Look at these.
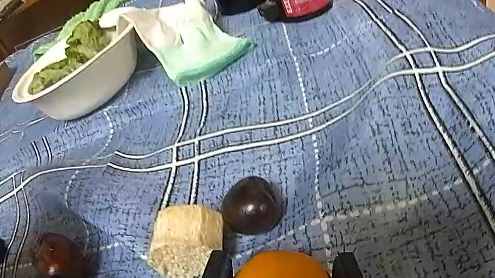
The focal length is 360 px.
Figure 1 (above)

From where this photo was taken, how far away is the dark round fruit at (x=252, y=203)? 6.0 inches
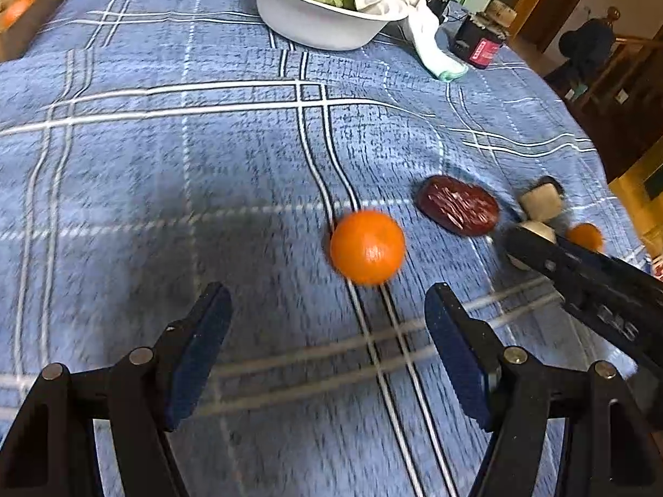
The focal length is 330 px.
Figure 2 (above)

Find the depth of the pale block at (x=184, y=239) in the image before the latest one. 5.6 inches
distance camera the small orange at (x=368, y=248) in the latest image 5.4 inches
